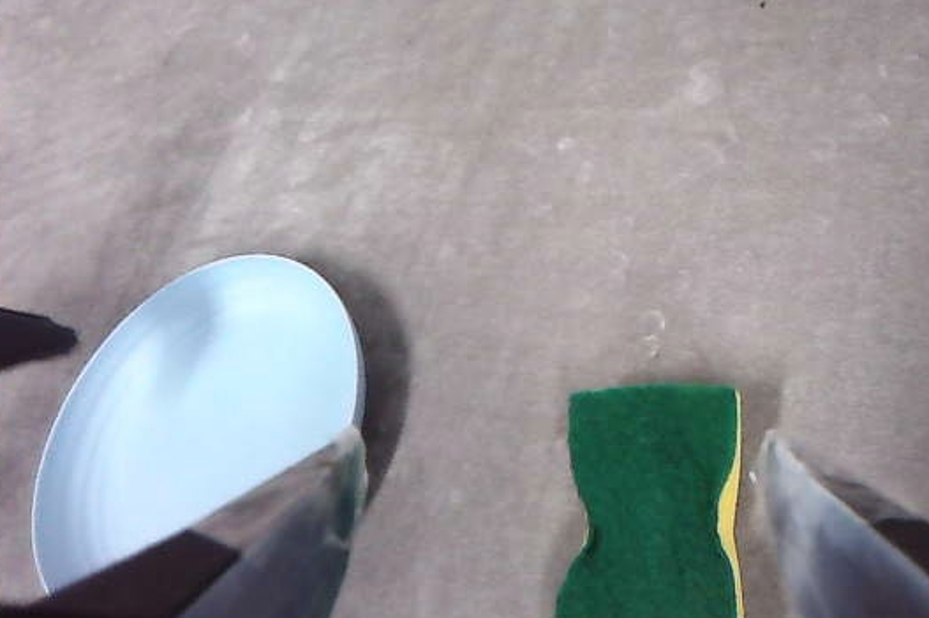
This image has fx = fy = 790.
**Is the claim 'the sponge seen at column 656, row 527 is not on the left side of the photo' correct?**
yes

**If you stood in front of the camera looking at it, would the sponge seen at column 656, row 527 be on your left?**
yes

